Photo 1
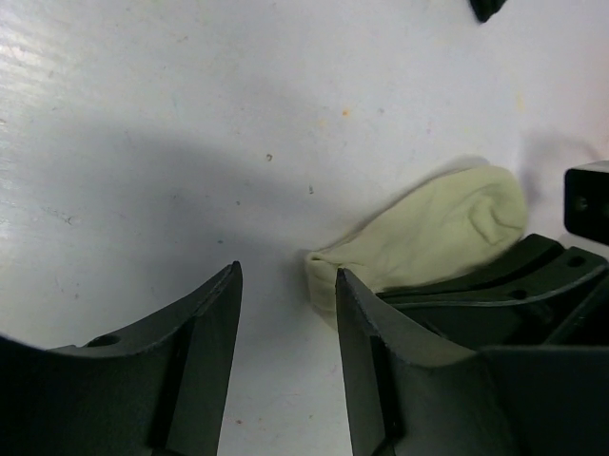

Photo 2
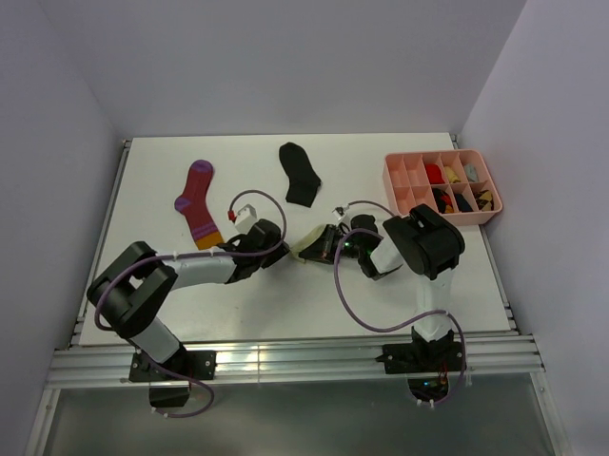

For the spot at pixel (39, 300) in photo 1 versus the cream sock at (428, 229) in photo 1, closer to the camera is the spot at pixel (39, 300) in photo 1.
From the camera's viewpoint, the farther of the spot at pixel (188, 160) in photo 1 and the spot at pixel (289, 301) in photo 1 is the spot at pixel (289, 301) in photo 1.
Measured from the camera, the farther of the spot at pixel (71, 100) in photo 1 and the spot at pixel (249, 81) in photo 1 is the spot at pixel (249, 81) in photo 1.
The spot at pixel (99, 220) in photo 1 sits 127 mm from the camera.
